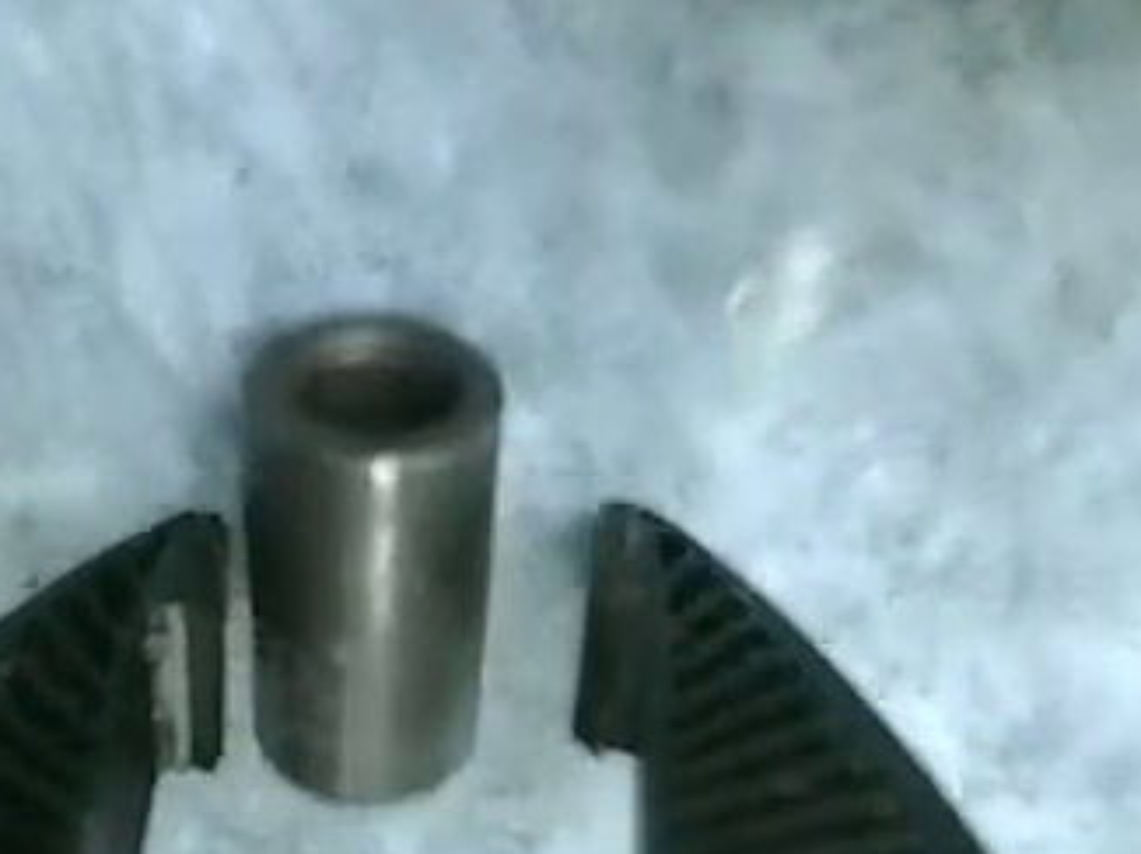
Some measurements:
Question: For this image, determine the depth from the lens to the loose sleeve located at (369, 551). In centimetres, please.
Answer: Maybe 10.5 centimetres.

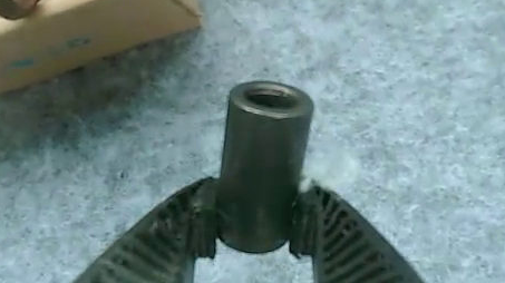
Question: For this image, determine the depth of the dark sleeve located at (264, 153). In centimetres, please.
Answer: Maybe 10.4 centimetres.

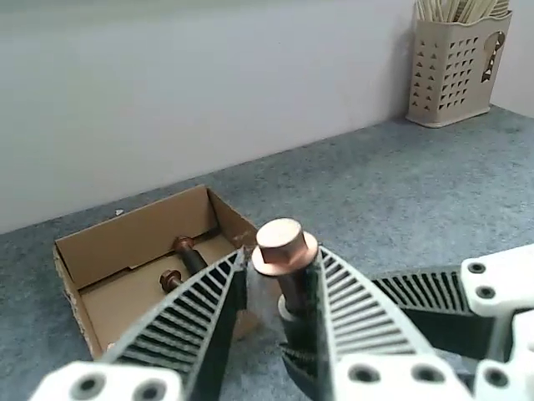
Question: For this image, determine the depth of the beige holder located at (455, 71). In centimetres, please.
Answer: Maybe 57.9 centimetres.

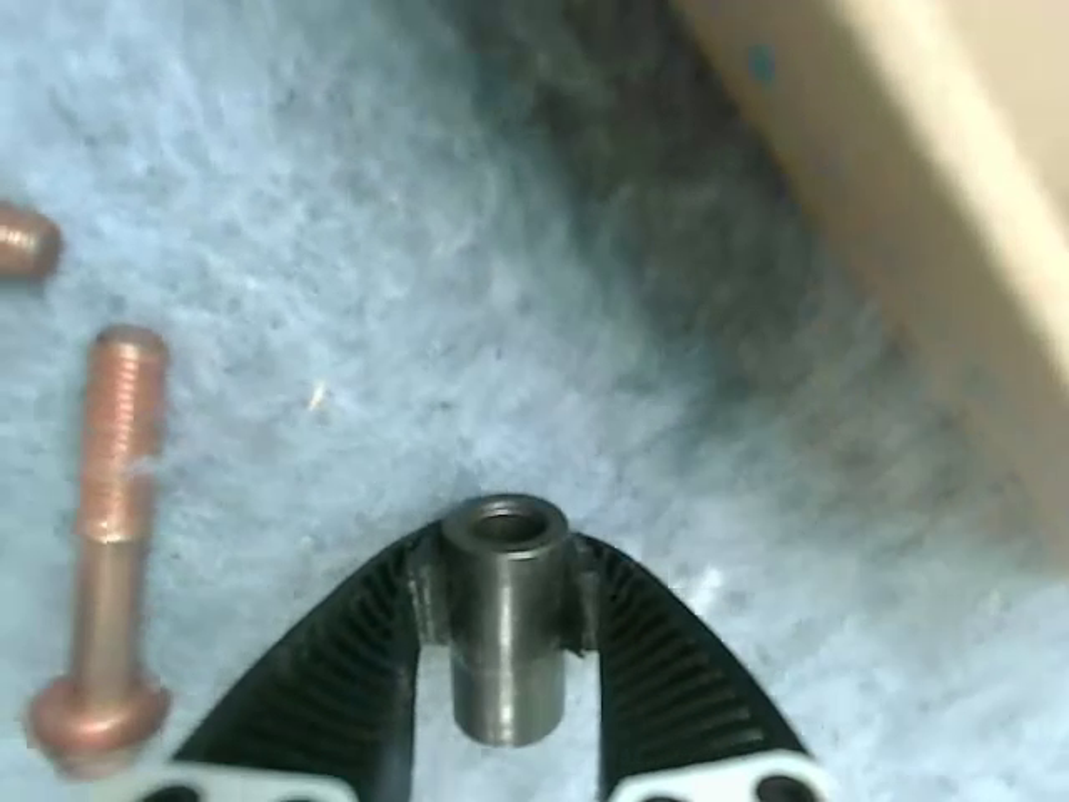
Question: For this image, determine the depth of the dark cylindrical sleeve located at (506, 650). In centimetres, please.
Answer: Maybe 10.4 centimetres.

